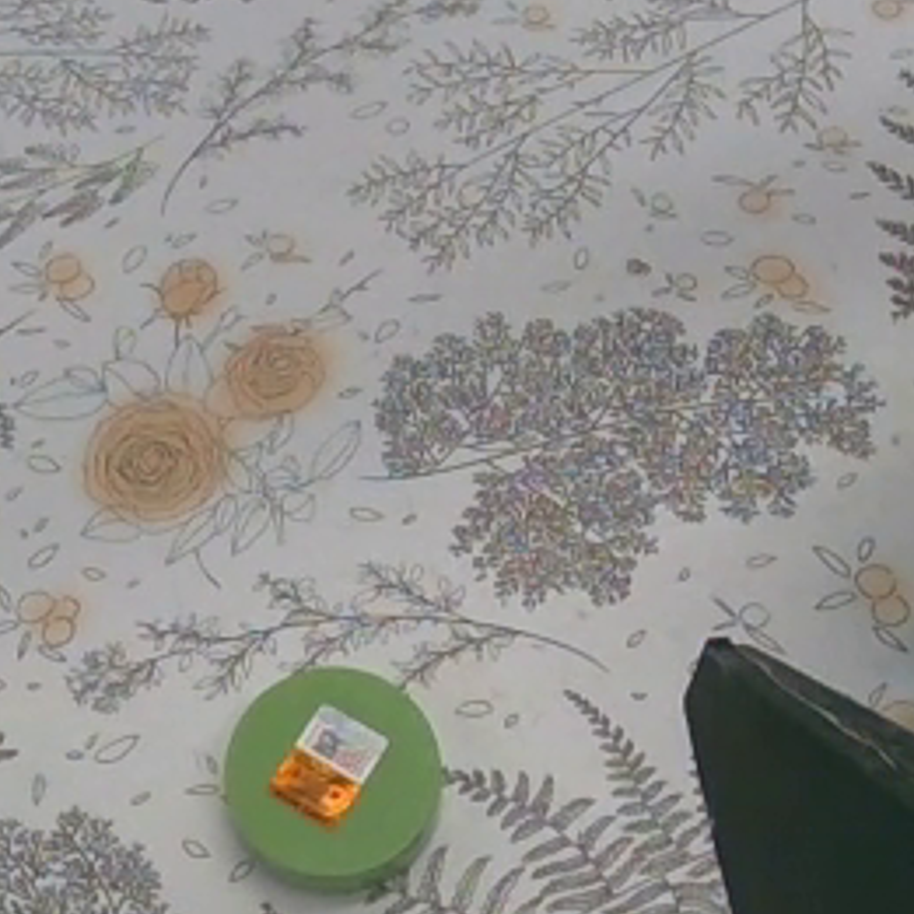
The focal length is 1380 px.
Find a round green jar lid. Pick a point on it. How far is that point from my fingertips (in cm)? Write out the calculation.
Where the fingertips would meet: at (292, 676), depth ≈ 14.9 cm
Round green jar lid: at (344, 856), depth ≈ 30.3 cm
Ahead = object depth − fingertip depth = 30.3 − 14.9 = 15.4 cm
Right of the fingertips ≈ 1.0 cm
Down from the fingertips ≈ 5.8 cm
Distance = √(ahead² + right² + down²) = √(15.4² + 1.0² + 5.8²) = 16.5 cm
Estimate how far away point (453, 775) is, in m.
0.33
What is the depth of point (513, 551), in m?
0.35
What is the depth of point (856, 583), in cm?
33.7
